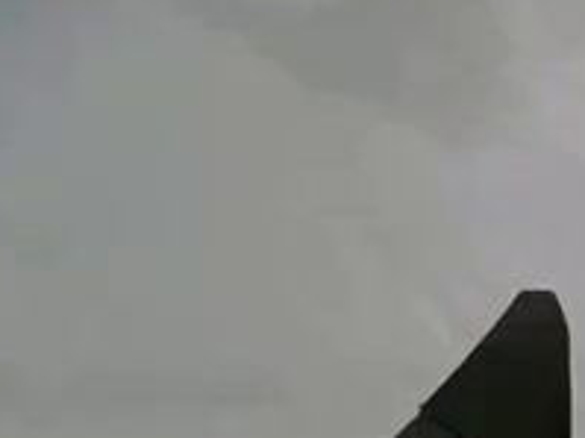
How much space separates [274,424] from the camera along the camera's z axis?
0.294 m

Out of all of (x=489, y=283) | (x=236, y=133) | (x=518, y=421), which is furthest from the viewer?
(x=236, y=133)

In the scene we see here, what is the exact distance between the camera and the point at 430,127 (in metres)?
0.280

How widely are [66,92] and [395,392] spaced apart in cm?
17.3

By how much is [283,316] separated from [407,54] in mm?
88

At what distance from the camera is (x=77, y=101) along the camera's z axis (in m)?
0.364

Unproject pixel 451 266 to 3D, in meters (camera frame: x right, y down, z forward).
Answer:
(0.045, 0.013, 0.269)

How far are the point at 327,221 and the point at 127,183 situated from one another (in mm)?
83

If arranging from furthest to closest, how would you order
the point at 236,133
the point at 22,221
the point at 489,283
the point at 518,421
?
1. the point at 22,221
2. the point at 236,133
3. the point at 489,283
4. the point at 518,421

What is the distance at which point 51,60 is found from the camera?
1.231 ft

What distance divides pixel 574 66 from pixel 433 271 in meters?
0.071

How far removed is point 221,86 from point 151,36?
39 mm

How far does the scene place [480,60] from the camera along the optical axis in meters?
0.274

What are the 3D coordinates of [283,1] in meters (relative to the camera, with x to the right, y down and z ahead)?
(-0.002, -0.072, 0.319)

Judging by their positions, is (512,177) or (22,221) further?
(22,221)

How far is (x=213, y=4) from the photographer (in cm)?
33.6

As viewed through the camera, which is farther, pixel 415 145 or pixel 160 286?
pixel 160 286

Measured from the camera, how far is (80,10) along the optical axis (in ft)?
1.218

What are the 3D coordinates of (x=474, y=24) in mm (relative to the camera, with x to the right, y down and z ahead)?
(54, -58, 277)

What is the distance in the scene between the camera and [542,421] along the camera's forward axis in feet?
0.239

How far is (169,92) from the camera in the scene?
0.340 metres

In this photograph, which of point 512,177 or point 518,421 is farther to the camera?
point 512,177

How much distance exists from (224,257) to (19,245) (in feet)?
0.298
